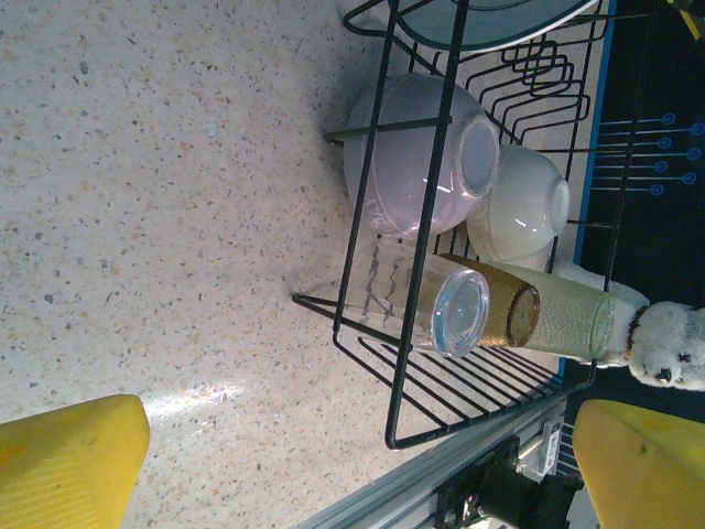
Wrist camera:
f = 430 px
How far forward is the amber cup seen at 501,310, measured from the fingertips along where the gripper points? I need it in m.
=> 0.188 meters
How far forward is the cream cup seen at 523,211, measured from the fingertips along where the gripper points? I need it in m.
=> 0.279 meters
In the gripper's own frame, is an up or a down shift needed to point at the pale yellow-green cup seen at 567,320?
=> down
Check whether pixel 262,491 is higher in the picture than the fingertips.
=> no
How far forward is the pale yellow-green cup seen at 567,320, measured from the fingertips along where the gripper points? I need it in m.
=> 0.225 meters
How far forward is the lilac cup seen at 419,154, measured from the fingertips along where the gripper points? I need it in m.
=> 0.177 meters
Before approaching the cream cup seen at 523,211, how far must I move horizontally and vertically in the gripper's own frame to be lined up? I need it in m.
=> right 0.139 meters, then down 0.052 meters
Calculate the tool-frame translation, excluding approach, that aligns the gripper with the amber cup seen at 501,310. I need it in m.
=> right 0.100 meters, then down 0.093 meters
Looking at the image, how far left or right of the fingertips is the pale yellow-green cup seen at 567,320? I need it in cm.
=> right 17.0 centimeters
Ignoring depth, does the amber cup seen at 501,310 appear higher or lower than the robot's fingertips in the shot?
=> higher
